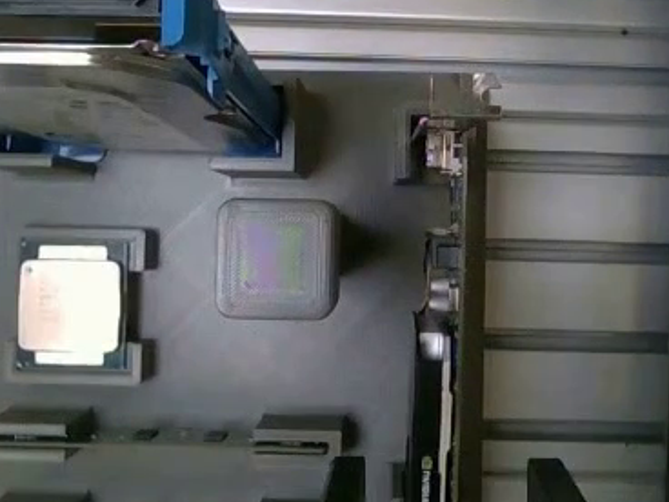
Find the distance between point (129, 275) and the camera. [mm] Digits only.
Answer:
309
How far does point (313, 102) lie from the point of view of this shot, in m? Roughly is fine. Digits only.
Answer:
0.31
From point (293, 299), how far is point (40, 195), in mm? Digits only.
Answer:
191
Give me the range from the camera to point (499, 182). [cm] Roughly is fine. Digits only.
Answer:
31
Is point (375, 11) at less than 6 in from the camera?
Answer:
no
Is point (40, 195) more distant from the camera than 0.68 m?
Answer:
no
